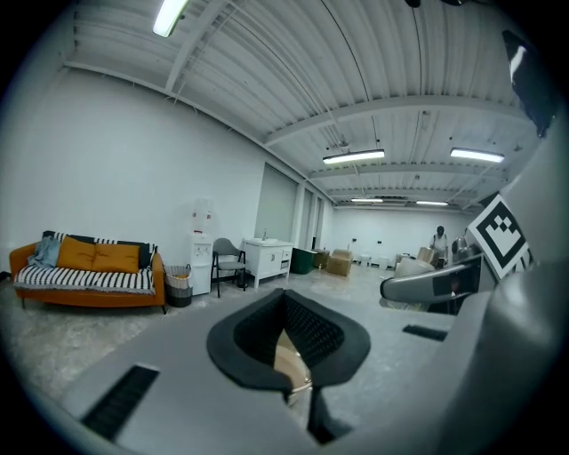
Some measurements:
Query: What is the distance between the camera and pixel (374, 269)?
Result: 4.587 m
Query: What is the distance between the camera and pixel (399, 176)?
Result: 3.041 m
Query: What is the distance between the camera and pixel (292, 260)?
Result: 3.319 m
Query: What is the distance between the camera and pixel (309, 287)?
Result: 2.514 m
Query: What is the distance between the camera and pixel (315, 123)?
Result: 1.719 m
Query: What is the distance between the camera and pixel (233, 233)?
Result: 2.257 m
